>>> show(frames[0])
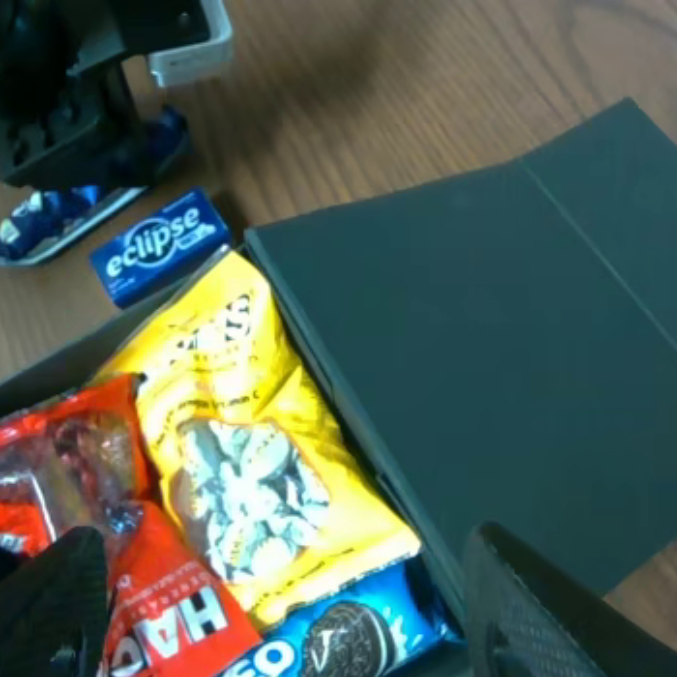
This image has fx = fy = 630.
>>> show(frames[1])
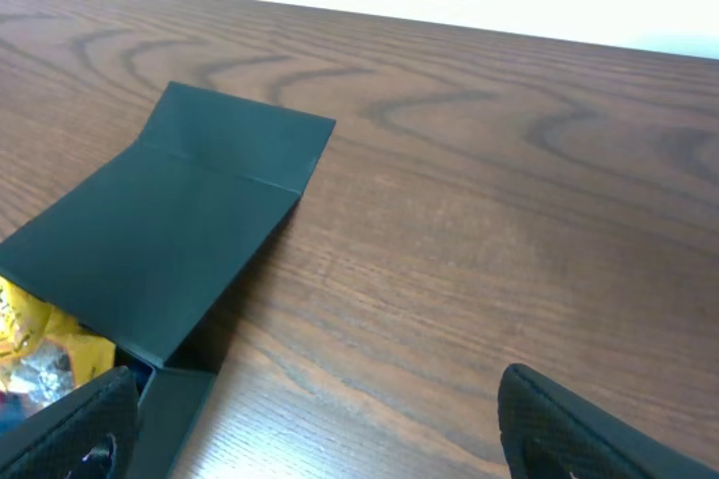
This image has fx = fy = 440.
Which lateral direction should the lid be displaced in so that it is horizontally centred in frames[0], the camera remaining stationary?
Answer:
left
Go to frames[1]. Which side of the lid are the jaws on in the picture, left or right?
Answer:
right
